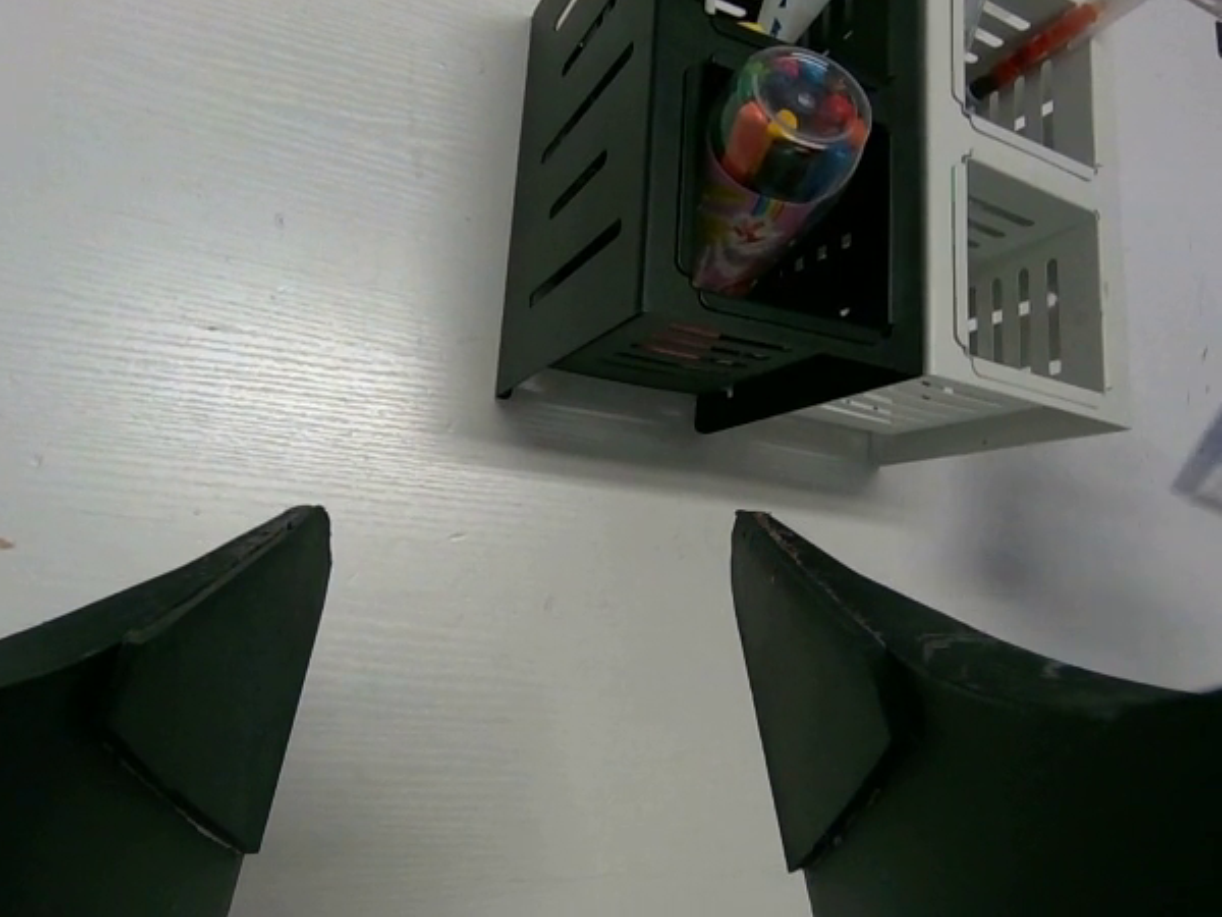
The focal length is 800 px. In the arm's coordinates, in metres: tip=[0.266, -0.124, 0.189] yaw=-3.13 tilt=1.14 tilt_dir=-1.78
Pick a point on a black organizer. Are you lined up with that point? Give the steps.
Black organizer: at (622, 82)
Where the gripper would land if lowered straight down: (346, 565)
Gap right in the picture ~ 0.058 m
Gap up in the picture ~ 0.152 m
Picture right, in the arm's axes = (cos(yaw), sin(yaw)) = (cos(-3.13), sin(-3.13)) = (-1.000, -0.012)
Picture up, in the arm's axes = (-sin(yaw), cos(yaw)) = (0.012, -1.000)
Move = gap right * picture right + gap up * picture up = 0.058 * (-1.000, -0.012) + 0.152 * (0.012, -1.000) = (-0.056, -0.153) m
Goal = tip + move = (0.266, -0.124) + (-0.056, -0.153) = (0.210, -0.277) m
Length of the move = sqrt((-0.056)**2 + (-0.153)**2) = 0.163 m
Lined up (within 0.02 m)? 0.163 >= 0.02, so no
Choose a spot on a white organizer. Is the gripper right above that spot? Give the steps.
White organizer: at (1025, 296)
Where the gripper would land if lowered straight down: (346, 565)
Gap right in the picture ~ 0.256 m
Gap up in the picture ~ 0.114 m
Picture right, in the arm's axes = (cos(yaw), sin(yaw)) = (cos(-3.13), sin(-3.13)) = (-1.000, -0.012)
Picture up, in the arm's axes = (-sin(yaw), cos(yaw)) = (0.012, -1.000)
Move = gap right * picture right + gap up * picture up = 0.256 * (-1.000, -0.012) + 0.114 * (0.012, -1.000) = (-0.255, -0.117) m
Goal = tip + move = (0.266, -0.124) + (-0.255, -0.117) = (0.011, -0.241) m
Length of the move = sqrt((-0.255)**2 + (-0.117)**2) = 0.281 m
Lined up (within 0.02 m)? 0.281 >= 0.02, so no
